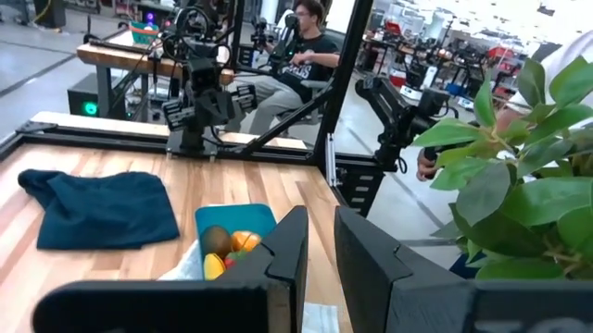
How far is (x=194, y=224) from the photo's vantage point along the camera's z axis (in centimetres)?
57.9

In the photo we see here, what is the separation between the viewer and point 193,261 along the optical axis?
18.65 inches

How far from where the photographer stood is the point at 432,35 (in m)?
4.86

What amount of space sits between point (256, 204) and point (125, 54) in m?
1.52

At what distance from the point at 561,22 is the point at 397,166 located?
4.80 metres

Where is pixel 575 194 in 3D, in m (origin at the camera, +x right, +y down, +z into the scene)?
(0.133, 0.012, 0.142)

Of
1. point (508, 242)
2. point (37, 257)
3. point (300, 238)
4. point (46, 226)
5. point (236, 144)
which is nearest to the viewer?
point (300, 238)

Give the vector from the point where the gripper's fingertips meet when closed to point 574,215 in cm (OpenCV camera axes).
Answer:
(11.9, 0.2, 2.9)

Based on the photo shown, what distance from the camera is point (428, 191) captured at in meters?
3.02

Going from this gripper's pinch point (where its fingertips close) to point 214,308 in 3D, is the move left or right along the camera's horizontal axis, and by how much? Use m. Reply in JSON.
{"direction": "left", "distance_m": 0.020}

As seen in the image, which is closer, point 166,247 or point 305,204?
point 166,247

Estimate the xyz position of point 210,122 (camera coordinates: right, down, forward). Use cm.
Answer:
(-16.9, -9.0, 57.7)

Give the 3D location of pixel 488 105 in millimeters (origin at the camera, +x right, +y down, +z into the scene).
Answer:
(134, -45, 210)

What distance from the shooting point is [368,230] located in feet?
0.28

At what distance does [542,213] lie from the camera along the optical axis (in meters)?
0.15

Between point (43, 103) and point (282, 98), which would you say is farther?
point (43, 103)

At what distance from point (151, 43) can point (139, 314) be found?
2157mm

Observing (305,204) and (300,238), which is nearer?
(300,238)

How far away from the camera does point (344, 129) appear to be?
3726mm

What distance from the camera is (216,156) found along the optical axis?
81.5 centimetres

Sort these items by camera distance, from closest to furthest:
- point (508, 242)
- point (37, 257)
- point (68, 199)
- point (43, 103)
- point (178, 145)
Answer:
point (508, 242), point (37, 257), point (68, 199), point (178, 145), point (43, 103)

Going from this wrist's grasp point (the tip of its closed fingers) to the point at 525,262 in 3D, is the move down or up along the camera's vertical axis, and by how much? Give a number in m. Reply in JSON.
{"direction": "down", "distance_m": 0.030}

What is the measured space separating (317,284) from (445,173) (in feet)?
1.24

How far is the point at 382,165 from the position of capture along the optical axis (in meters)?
0.98

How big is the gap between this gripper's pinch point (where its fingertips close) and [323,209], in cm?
62.4

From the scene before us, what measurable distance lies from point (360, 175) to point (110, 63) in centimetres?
143.7

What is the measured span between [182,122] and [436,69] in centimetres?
518.1
